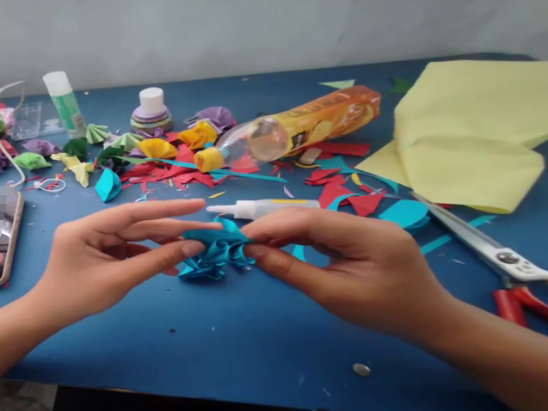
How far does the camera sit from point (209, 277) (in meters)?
0.244

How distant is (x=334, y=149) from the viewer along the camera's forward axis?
0.418 meters

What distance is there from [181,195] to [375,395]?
0.890 feet

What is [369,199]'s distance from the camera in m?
0.366

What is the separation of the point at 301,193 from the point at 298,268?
204 mm

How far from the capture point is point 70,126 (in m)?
0.330

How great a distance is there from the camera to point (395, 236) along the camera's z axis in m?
0.166

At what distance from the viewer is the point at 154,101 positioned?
14.57 inches

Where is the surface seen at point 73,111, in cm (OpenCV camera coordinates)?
(-23.9, -17.2, 31.5)

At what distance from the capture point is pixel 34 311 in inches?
4.16

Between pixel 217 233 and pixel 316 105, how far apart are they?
0.898 ft

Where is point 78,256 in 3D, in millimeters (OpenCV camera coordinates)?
(-95, 33, 118)

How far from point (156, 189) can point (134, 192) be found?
2.6cm

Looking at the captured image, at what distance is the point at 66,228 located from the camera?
0.119 meters

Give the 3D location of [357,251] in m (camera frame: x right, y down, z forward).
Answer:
(0.036, 0.030, 0.164)

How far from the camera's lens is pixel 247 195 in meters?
0.340
